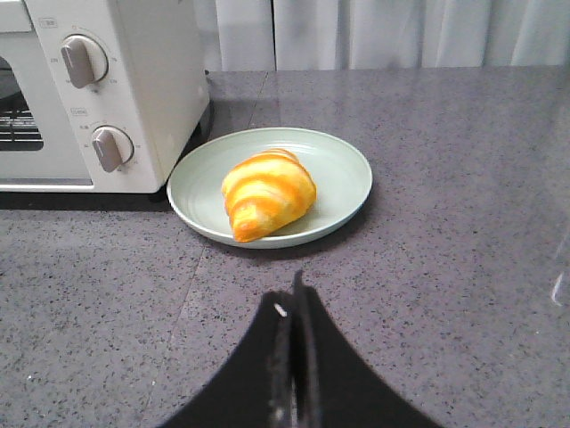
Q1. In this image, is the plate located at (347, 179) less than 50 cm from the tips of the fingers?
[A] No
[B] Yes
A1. [B]

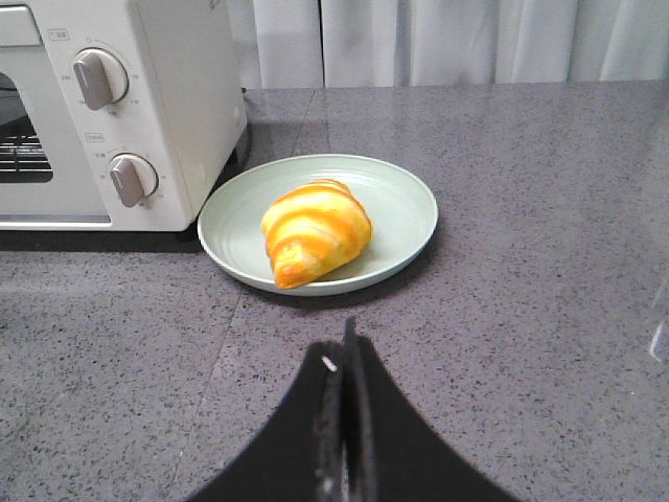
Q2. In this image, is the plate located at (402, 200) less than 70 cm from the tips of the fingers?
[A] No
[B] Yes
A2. [B]

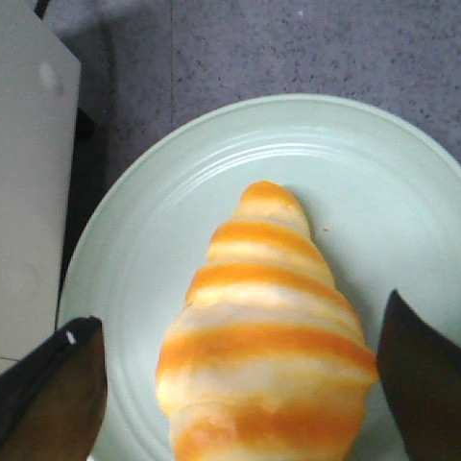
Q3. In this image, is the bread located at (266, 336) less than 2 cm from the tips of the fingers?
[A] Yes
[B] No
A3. [B]

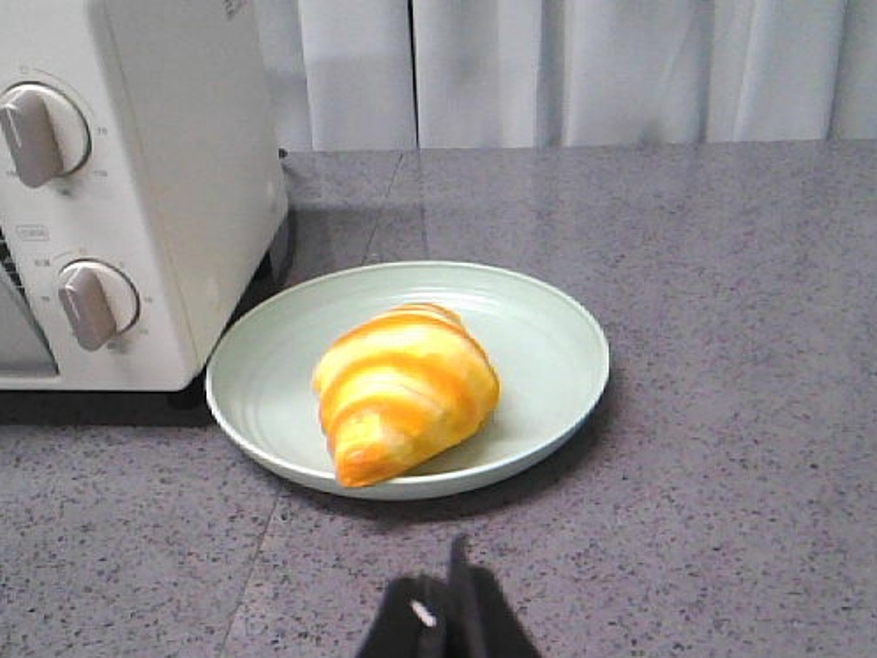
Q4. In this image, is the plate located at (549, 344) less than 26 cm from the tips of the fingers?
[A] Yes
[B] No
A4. [B]

